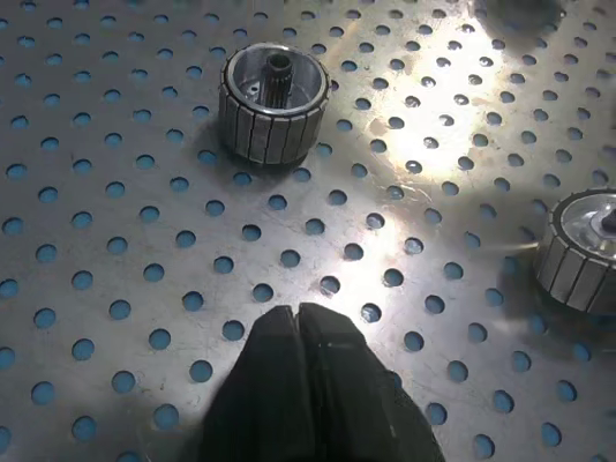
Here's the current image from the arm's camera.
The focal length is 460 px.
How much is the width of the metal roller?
roughly 0.03 m
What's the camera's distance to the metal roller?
roughly 0.15 m
